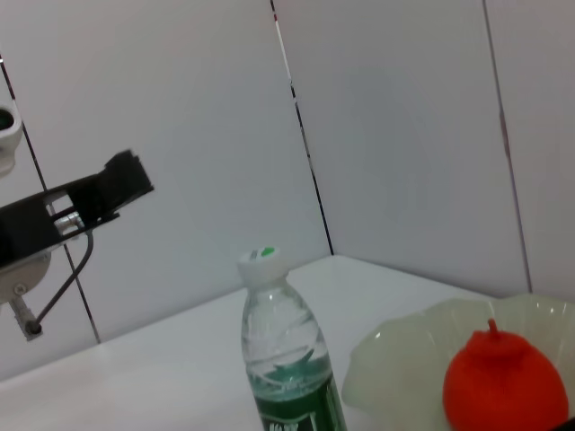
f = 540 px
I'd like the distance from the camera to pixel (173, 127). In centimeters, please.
81.6 centimeters
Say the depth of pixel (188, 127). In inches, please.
32.5 inches
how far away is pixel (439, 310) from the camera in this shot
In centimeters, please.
50.4 centimeters
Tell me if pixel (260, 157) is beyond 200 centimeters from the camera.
No
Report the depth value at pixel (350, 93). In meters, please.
0.762 meters
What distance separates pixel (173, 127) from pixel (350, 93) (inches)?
10.5 inches
